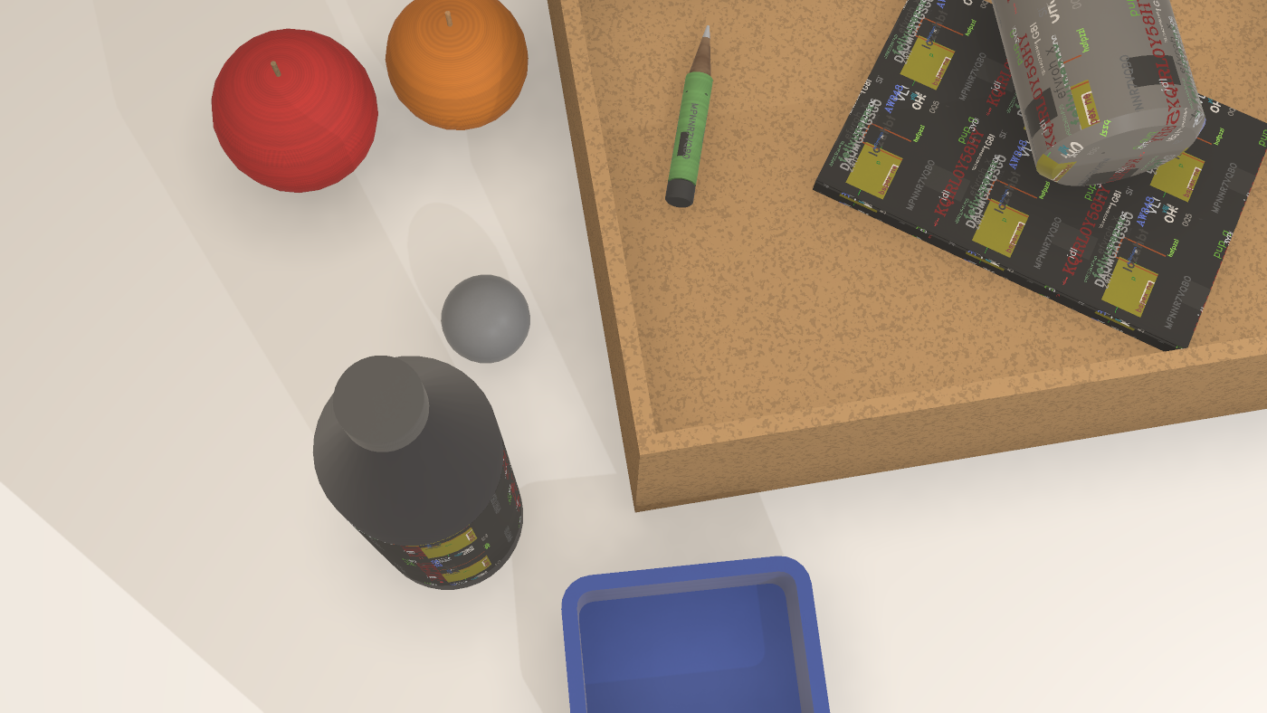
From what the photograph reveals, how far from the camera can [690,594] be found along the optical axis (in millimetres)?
634

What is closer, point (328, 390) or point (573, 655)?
point (573, 655)

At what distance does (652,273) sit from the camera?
682 millimetres

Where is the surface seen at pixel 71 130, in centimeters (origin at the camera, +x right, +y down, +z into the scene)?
(-29.2, -11.7, 70.4)

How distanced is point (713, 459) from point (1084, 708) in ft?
0.721

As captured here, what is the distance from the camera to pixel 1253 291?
0.684 m

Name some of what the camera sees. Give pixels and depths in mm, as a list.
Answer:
- marker (690,128): 690 mm

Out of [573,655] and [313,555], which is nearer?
[573,655]

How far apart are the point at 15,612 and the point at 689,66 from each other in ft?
1.398

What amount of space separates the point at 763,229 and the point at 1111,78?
0.587ft

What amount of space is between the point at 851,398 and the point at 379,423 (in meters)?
0.290

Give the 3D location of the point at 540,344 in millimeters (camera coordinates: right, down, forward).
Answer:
(-46, -6, 673)

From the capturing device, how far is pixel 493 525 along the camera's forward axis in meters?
0.557

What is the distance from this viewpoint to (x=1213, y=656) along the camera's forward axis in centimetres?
63.3

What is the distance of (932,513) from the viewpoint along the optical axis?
0.651 meters

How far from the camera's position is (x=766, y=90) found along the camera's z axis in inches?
28.09

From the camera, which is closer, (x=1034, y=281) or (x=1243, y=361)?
(x=1243, y=361)

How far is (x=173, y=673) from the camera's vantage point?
623 mm
